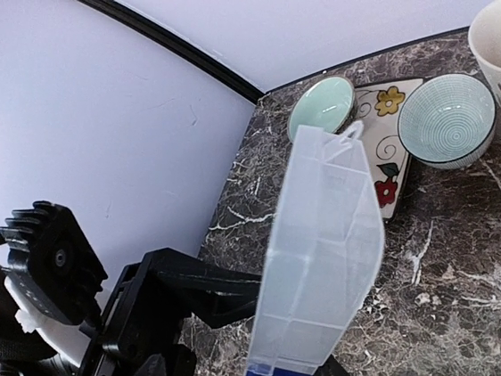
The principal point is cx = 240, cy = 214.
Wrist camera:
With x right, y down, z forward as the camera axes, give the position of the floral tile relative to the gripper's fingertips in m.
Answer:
0.203, -0.215, 0.288
